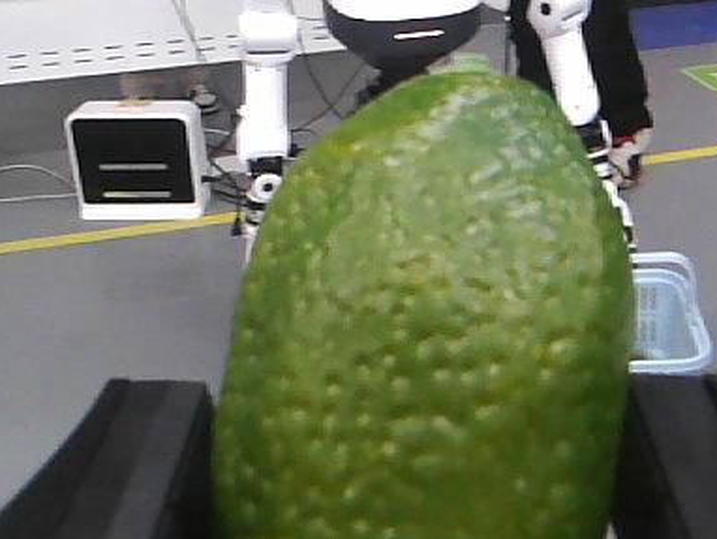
Tell me the distance from the viewpoint to the large green bumpy fruit @ [425, 397].
A. 5.3 cm
B. 2.8 cm
C. 1.5 cm
D. 10.1 cm
D. 10.1 cm

Guess how far the spot at [186, 76] is from the lens.
A. 98.2 cm
B. 190.5 cm
C. 369.3 cm
C. 369.3 cm

camera to the basket @ [669, 320] longer than camera to the spot at [346, 513]?
A. No
B. Yes
B. Yes

In this picture, how far from the camera is the spot at [291, 333]?
A. 18.7 cm
B. 10.8 cm
B. 10.8 cm

Tell me how much more distant the spot at [196, 201] is than the spot at [156, 513].
A. 278.8 cm
B. 610.0 cm
A. 278.8 cm

How much distance separates the camera from the spot at [509, 181]?
A. 10.9 cm
B. 21.7 cm
A. 10.9 cm

